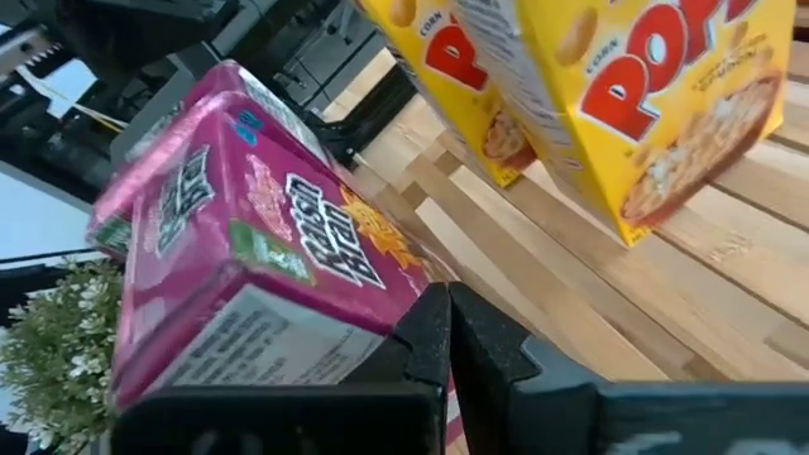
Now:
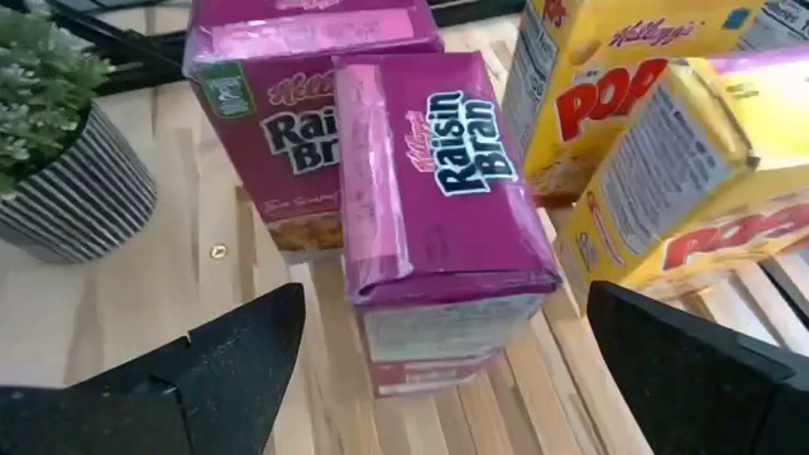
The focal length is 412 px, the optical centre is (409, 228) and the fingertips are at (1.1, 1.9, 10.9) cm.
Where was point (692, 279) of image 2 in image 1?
[707, 127]
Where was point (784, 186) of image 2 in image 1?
out of view
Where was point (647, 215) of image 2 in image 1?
[529, 99]
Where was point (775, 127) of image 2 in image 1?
out of view
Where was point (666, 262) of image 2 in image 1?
[622, 129]
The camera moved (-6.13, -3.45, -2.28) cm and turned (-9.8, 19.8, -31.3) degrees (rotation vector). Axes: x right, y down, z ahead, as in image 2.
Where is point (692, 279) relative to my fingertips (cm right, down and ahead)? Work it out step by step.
In image 1: (707, 127)
Lens distortion: small
With the camera's turn undone = (707, 127) rotated by (9.8, -19.8, 31.3) degrees = (561, 189)
Shift in x = 561 - 692 = -131 px
Pixels from centre = 561 - 409 = 152 px
Depth = (focal length × move right - pixels from centre × move ahead) / shift = (412 × (-6.13) - 152 × (-2.28)) / (-131) = (-2525.56 - (-346.56)) / (-131) = -2179 / (-131) = 16.6 cm
Right of the camera = (x - centre x) × depth / focal length = (692 - 409) × 16.6 / 412 = 11.4 cm
Down from the camera = (y - centre y) × depth / focal length = (279 - 228) × 16.6 / 412 = 2.1 cm
Offset = (right, down, depth) - fingertips = (11.4, 2.1, 16.6) - (1.1, 1.9, 10.9) = (10.3, 0.2, 5.7) cm
Between the fingers? no
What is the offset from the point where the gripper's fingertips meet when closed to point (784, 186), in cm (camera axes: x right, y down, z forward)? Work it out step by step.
In image 1: out of view, so can't triangulate
Depth ≈ 10.4 cm
Right of the camera = (x - centre x) × depth / focal length = (784 - 409) × 10.4 / 412 = 9.5 cm
Down from the camera = (y - centre y) × depth / focal length = (186 - 228) × 10.4 / 412 = -1.1 cm
Offset = (right, down, depth) - fingertips = (9.5, -1.1, 10.4) - (1.1, 1.9, 10.9) = (8.4, -3.0, -0.5) cm
Between the fingers? no
